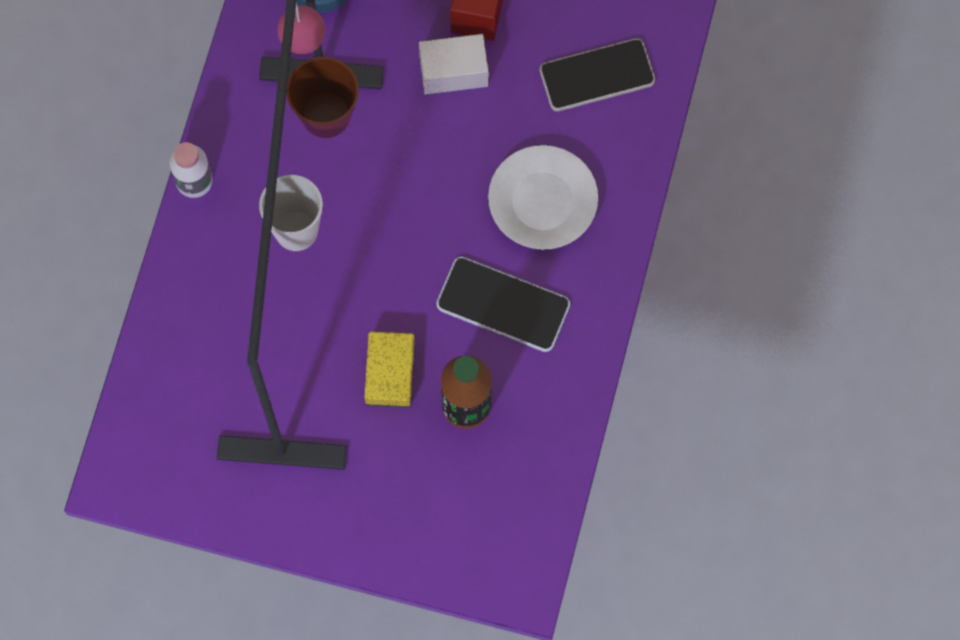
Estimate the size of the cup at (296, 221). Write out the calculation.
True size ≈ 8.7 cm
Endpoints: (293, 250), (301, 177)
Size in pixels = √((301 − 293)² + (250 − 177)²) = 73 px
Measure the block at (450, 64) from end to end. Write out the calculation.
True size ≈ 8.5 cm
Endpoints: (421, 68), (486, 60)
Size in pixels = √((486 − 421)² + (68 − 60)²) = 65 px
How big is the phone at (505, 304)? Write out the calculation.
True size ≈ 15.8 cm
Endpoints: (445, 281), (561, 326)
Size in pixels = √((561 − 445)² + (326 − 281)²) = 124 px
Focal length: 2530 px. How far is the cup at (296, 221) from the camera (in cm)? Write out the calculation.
Depth = focal length × true size / size in pixels = 2530 × 8.7 / 73 = 301.5 cm
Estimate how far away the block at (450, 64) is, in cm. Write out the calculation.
Depth = focal length × true size / size in pixels = 2530 × 8.5 / 65 = 330.8 cm
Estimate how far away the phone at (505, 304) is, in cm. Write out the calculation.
Depth = focal length × true size / size in pixels = 2530 × 15.8 / 124 = 322.4 cm
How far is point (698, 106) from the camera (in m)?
4.140
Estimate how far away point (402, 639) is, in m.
3.898
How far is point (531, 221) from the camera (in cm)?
325.2
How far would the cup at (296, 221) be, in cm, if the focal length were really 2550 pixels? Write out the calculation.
Depth = focal length × true size / size in pixels = 2550 × 8.7 / 73 = 303.9 cm
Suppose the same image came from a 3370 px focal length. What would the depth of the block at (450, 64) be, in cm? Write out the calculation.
Depth = focal length × true size / size in pixels = 3370 × 8.5 / 65 = 440.7 cm
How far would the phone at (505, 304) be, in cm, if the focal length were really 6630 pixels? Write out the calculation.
Depth = focal length × true size / size in pixels = 6630 × 15.8 / 124 = 844.8 cm
